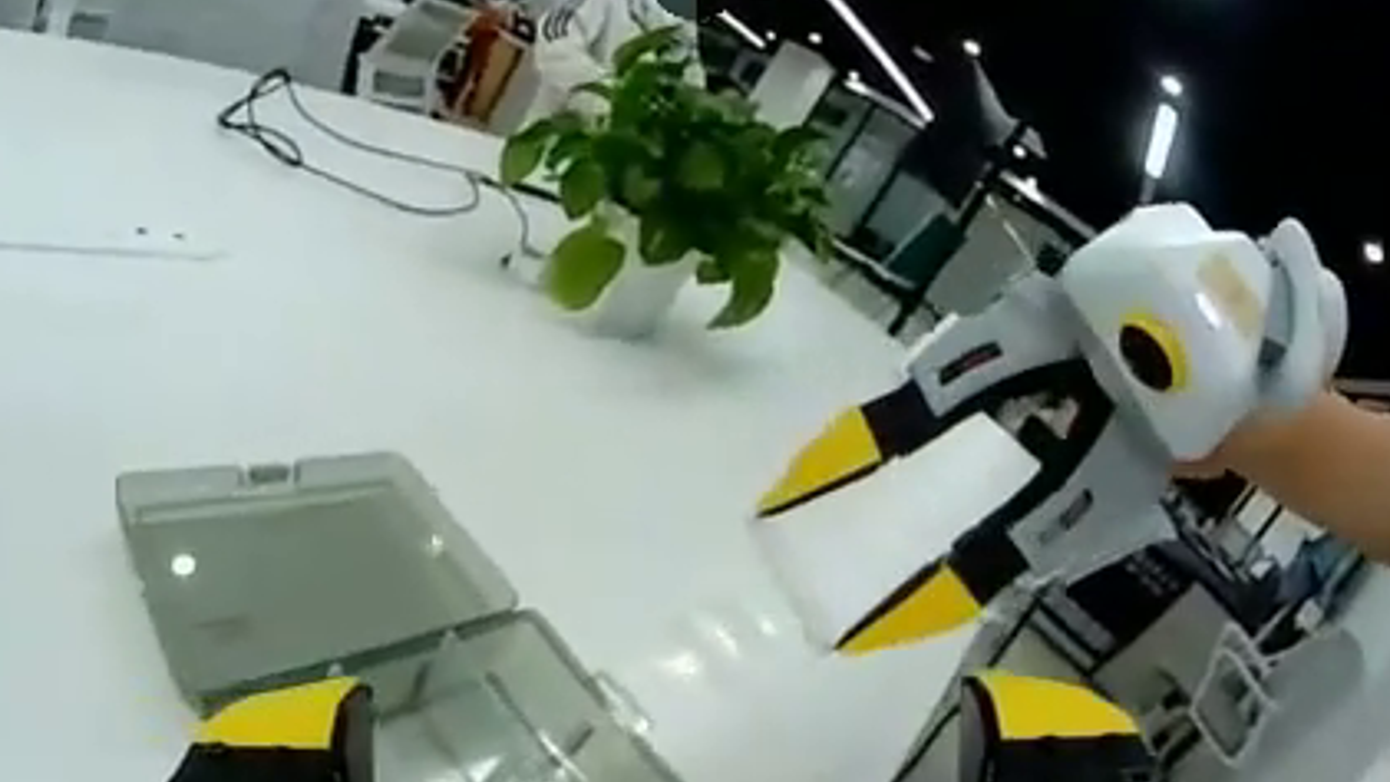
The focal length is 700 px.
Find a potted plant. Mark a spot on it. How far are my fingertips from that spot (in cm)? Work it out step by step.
Where the fingertips would meet: pixel (678, 708), depth ≈ 11.6 cm
Potted plant: pixel (678, 186), depth ≈ 65.2 cm
Forward = object depth - fingertip depth = 65.2 - 11.6 = 53.6 cm
Right of the fingertips ≈ 1.5 cm
Down from the fingertips ≈ -24.8 cm
Straight-line distance = √(forward² + right² + down²) = √(53.6² + 1.5² + (-24.8)²) = 59.1 cm
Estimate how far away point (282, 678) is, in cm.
20.3
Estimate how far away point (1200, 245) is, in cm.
14.9
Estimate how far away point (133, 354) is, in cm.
32.5
